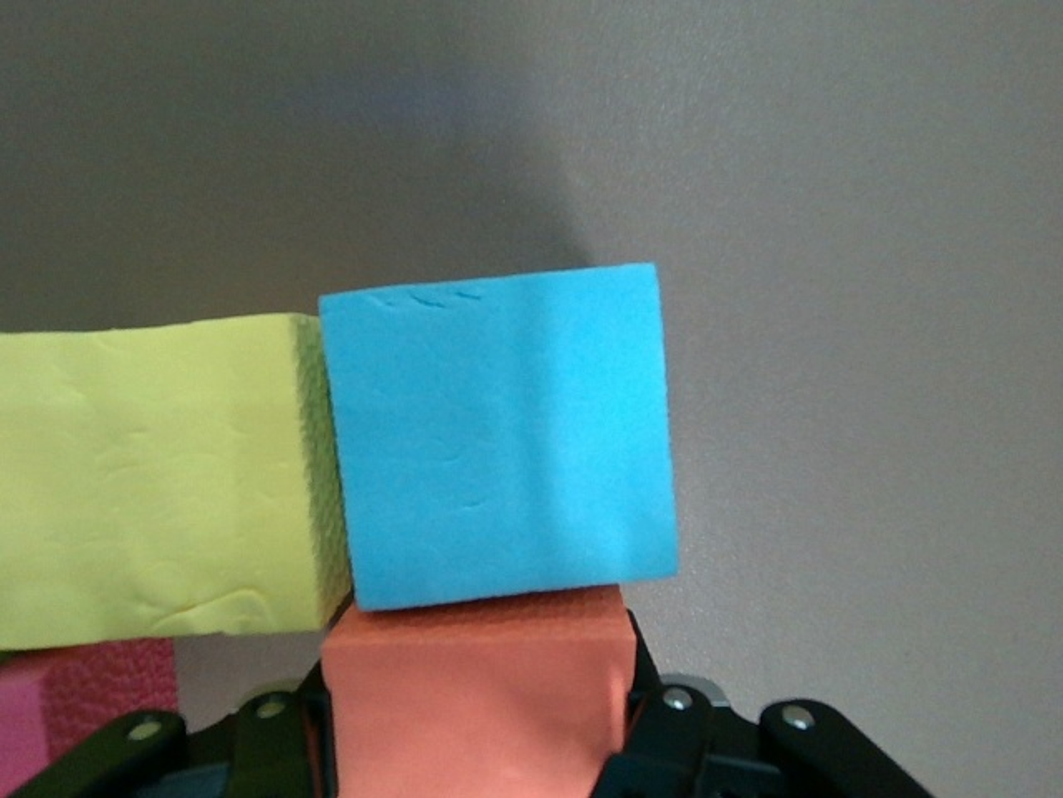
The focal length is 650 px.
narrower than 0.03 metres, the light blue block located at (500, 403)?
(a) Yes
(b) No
(b) No

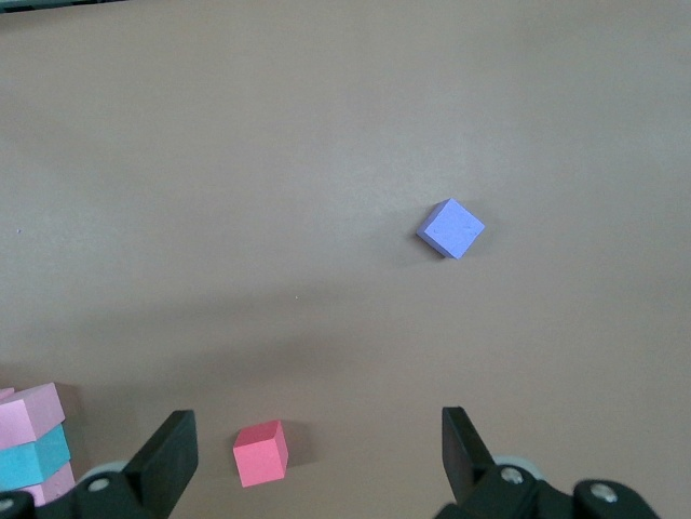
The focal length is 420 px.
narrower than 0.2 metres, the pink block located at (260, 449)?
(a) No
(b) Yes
(b) Yes

